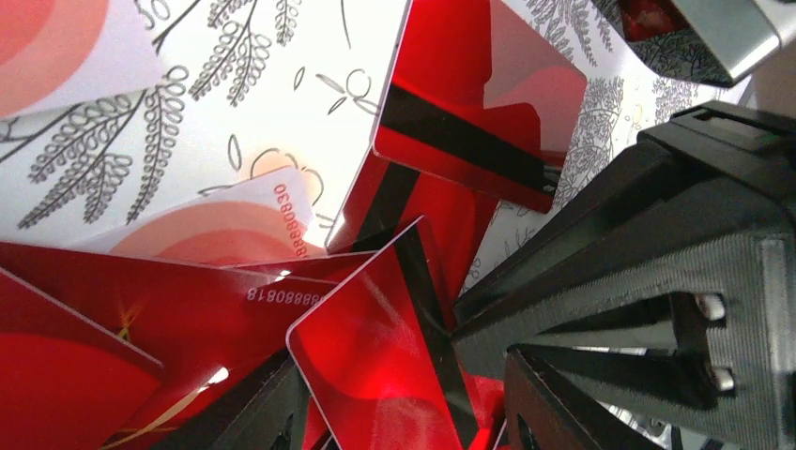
Taken left-right from the claw, the red credit card at pixel (487, 89) is located 24 mm to the right.
